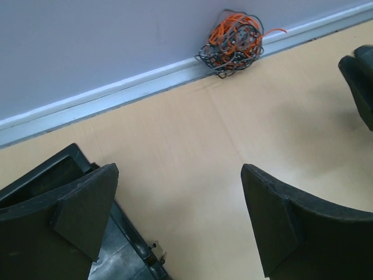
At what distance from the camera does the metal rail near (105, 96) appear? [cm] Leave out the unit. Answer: 31.5
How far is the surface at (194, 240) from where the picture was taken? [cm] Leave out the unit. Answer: 25.7
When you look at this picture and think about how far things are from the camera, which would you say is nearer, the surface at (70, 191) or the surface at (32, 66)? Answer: surface at (70, 191)
